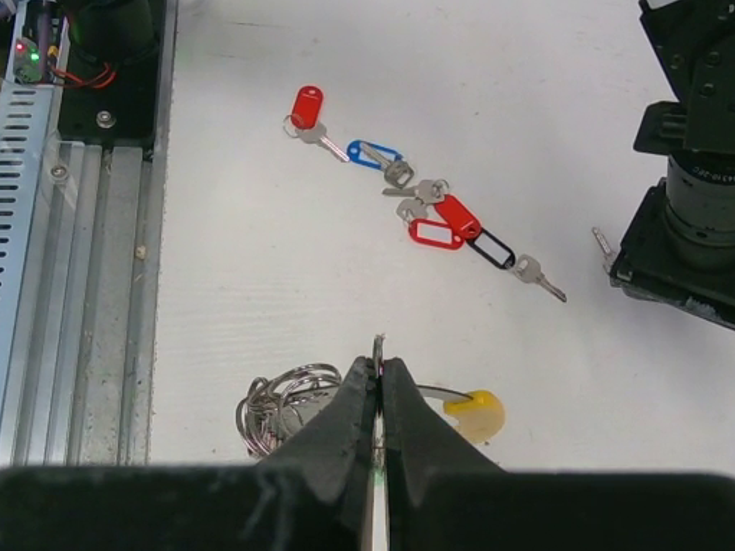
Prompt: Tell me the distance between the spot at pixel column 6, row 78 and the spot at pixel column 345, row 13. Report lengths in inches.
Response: 11.8 in.

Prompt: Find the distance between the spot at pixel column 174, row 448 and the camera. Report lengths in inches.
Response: 14.2 in.

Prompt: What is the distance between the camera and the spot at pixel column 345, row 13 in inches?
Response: 21.9 in.

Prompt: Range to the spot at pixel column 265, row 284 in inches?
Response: 16.6 in.

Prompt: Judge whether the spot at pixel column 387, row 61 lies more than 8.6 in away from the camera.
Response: Yep.

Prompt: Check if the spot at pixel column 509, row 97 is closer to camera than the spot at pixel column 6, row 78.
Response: Nope.

